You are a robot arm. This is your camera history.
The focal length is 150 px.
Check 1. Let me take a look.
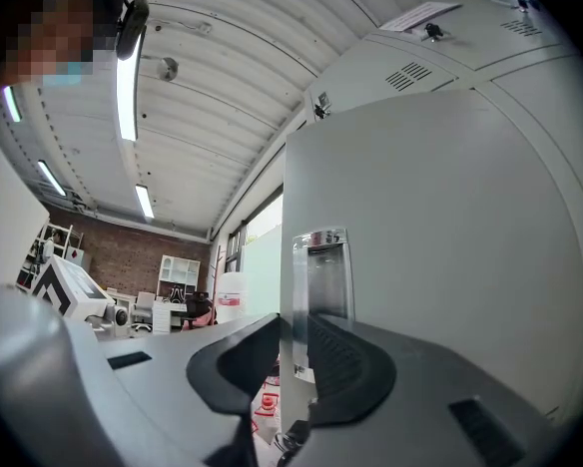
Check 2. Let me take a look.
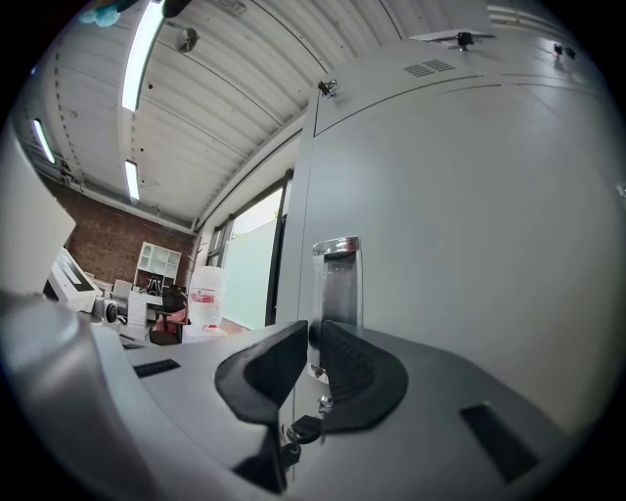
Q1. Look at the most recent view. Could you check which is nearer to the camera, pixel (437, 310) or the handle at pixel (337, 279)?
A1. pixel (437, 310)

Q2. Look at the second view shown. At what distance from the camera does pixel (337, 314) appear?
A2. ~10.6 centimetres

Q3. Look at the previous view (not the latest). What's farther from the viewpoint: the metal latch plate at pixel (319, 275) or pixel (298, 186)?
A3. pixel (298, 186)

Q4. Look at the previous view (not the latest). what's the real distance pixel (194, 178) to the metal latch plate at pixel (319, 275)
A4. ~282.2 centimetres

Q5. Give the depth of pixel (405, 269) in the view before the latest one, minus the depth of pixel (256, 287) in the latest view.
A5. -145.9 centimetres

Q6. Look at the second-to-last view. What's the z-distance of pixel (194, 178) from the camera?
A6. ~218.8 centimetres

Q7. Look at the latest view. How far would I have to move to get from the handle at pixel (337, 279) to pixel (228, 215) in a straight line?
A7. ~319.4 centimetres

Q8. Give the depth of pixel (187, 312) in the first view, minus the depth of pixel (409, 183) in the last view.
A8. 217.6 centimetres

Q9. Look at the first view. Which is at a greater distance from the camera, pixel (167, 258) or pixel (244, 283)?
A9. pixel (167, 258)

